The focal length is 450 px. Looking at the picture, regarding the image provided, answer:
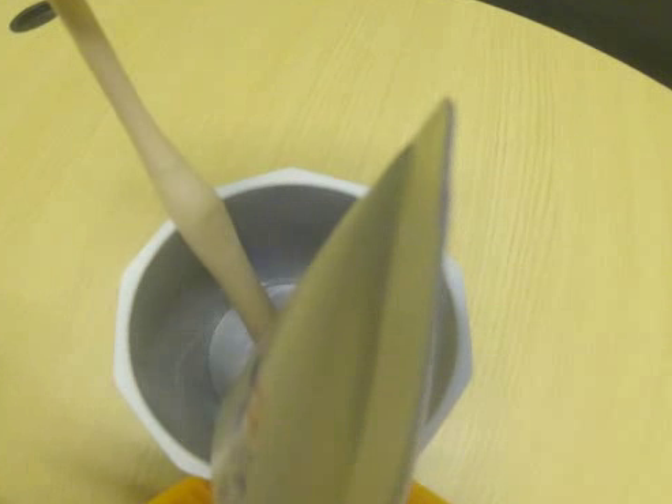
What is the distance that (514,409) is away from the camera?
0.593 feet

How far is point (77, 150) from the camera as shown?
0.203 m

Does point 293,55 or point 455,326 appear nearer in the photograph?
point 455,326

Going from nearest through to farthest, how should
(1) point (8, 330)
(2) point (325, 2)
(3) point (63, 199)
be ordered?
(1) point (8, 330) → (3) point (63, 199) → (2) point (325, 2)

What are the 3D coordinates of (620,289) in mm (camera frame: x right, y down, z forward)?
(165, 22, 212)

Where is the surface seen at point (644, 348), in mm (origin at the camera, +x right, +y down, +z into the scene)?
(179, 59, 200)

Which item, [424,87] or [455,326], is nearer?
[455,326]

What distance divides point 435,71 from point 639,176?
163mm

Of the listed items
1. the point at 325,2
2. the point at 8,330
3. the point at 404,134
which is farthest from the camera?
the point at 325,2

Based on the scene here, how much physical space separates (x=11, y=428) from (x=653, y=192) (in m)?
0.411

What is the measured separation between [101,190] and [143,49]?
4.78 inches

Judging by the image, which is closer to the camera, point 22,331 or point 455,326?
point 455,326

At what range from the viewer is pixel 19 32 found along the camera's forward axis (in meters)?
0.239

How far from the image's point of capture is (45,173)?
0.196 metres

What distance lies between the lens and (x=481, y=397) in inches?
7.14

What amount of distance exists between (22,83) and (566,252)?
35.9cm

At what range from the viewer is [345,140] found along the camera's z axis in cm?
22.3

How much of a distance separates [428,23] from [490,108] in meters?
0.096

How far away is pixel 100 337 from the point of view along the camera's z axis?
17.1 centimetres

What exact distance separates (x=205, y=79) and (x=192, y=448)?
0.741 ft

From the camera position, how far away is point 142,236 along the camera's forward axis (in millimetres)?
190

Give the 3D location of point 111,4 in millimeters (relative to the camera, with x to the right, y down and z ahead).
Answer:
(-167, -223, 254)

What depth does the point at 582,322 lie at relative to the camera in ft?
0.662
